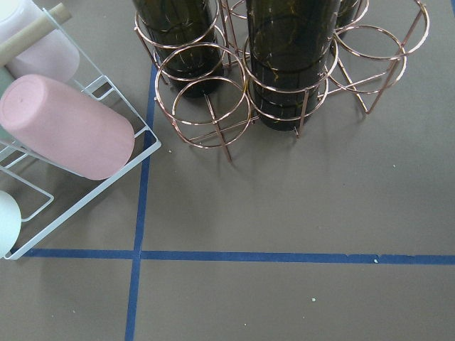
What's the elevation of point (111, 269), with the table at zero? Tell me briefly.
Its height is 0.0 centimetres.
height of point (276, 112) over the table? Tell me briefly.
It's 5.1 centimetres up.
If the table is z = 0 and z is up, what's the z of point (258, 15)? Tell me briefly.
Its height is 17.5 centimetres.
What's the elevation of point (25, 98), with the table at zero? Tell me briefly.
It's 15.9 centimetres up.
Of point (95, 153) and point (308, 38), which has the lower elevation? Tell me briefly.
It's point (95, 153).
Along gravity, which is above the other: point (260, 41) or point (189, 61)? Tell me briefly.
Point (260, 41) is higher.
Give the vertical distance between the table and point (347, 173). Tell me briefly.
Its height is 0.0 centimetres.
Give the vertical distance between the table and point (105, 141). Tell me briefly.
It's 10.1 centimetres up.
